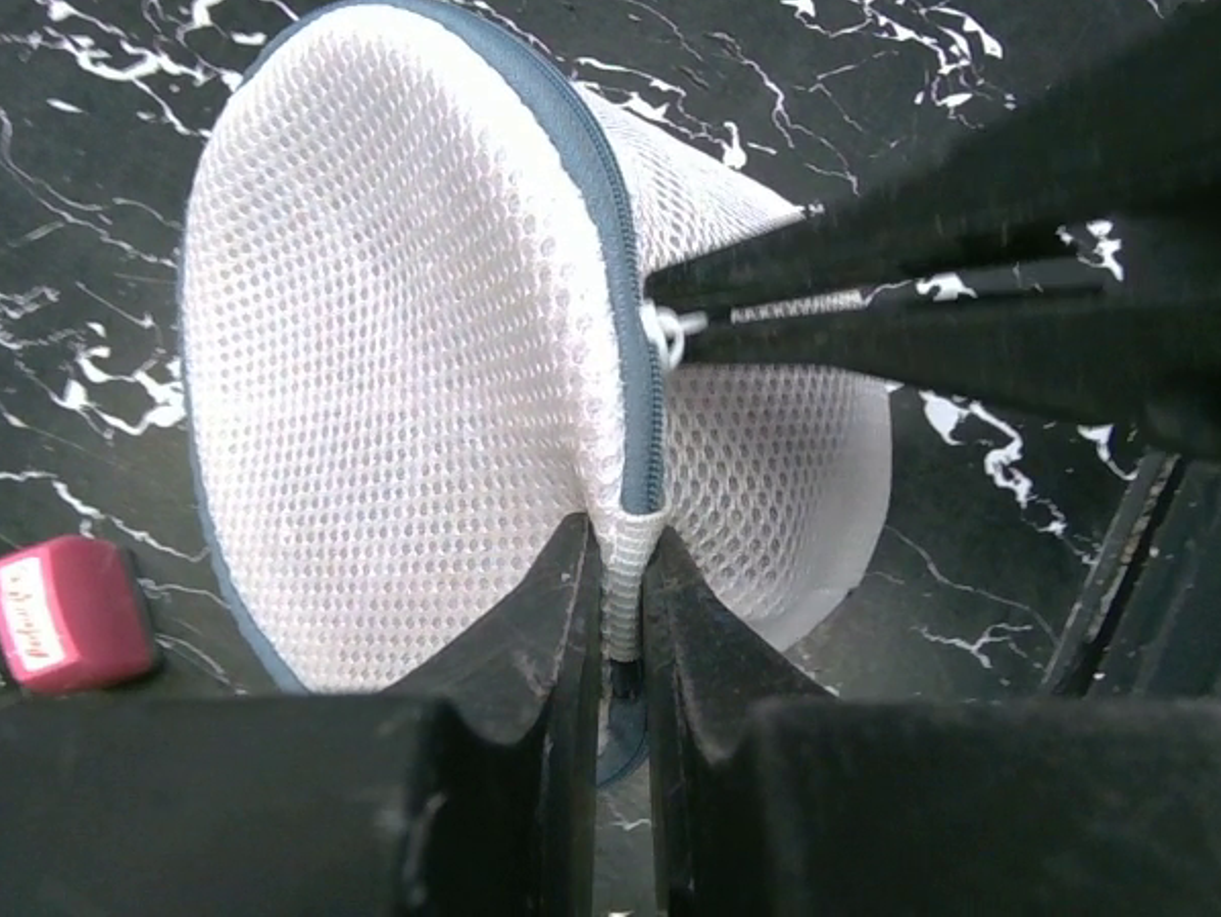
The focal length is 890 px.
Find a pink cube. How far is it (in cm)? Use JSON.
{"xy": [58, 589], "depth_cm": 23.3}
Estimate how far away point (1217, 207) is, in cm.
9.6
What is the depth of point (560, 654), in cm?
9.0
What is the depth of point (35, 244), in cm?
30.1
